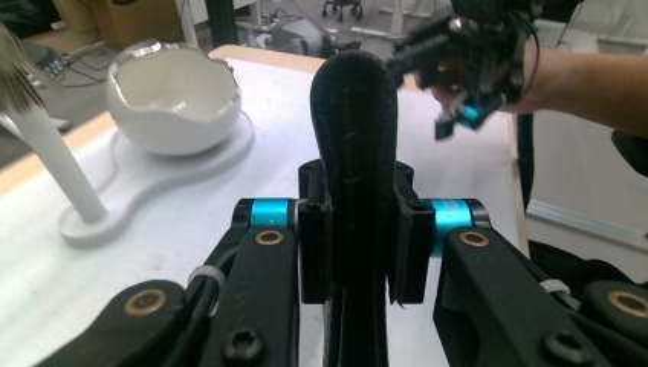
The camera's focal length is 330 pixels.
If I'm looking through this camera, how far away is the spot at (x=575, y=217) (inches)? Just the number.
53

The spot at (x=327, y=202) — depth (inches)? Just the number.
3

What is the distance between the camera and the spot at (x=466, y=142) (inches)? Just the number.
17

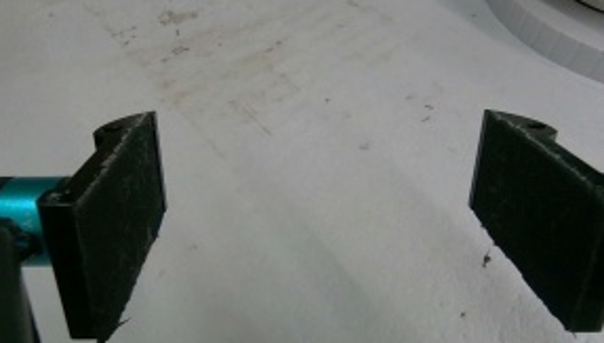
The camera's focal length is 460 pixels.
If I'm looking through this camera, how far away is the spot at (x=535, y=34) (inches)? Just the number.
9

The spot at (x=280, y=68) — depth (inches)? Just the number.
9

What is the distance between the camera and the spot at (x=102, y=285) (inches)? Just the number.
3

